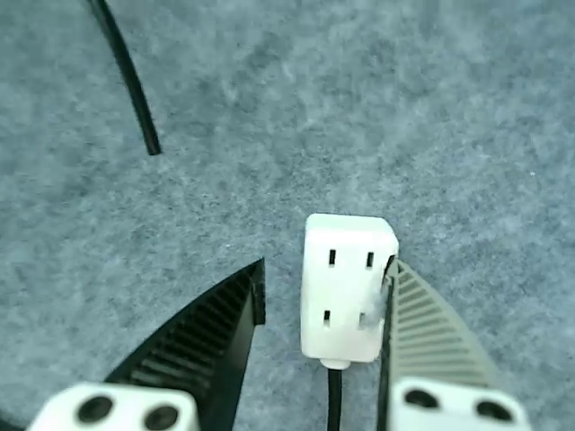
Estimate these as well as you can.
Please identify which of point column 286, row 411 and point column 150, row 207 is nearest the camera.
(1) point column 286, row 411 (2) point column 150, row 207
(2)
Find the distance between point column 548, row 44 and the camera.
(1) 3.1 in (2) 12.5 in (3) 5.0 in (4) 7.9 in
(3)
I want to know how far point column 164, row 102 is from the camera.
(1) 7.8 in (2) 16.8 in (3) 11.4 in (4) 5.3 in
(4)
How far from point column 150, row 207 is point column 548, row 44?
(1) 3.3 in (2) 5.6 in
(2)
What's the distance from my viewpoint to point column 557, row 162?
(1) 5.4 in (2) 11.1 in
(1)
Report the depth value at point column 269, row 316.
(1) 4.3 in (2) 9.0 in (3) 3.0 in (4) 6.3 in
(4)
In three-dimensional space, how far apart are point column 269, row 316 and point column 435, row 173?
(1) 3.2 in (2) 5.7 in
(1)
